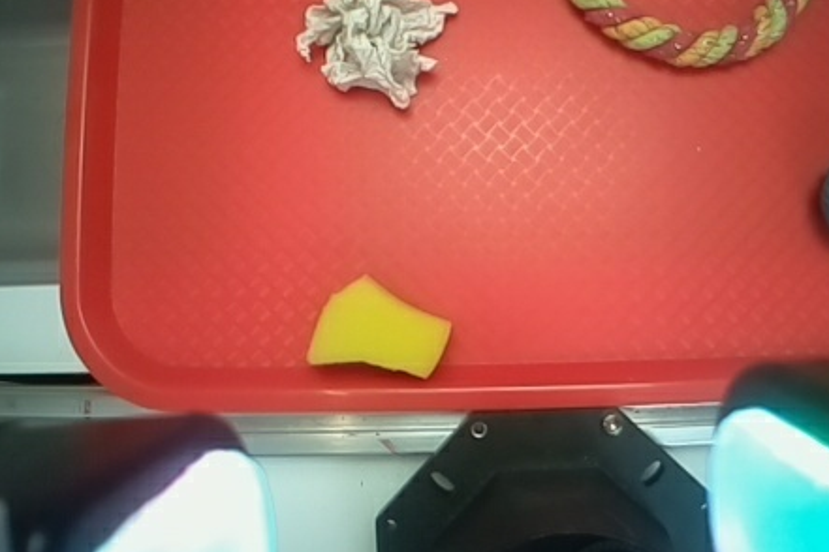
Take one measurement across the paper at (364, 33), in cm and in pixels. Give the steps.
Physical span ≈ 6.8 cm
Endpoints: (306, 10), (435, 62)
Apparent span = sqrt((435 - 306)^2 + (62 - 10)^2) = 139 px
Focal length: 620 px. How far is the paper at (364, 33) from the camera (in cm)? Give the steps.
Depth = focal length * physical span / apparent span = 620 * 6.8 / 139 = 30.3 cm
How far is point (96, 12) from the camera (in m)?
0.288
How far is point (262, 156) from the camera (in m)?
0.292
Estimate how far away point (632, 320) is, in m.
0.290
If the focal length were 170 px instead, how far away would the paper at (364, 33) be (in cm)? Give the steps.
Depth = focal length * physical span / apparent span = 170 * 6.8 / 139 = 8.3 cm
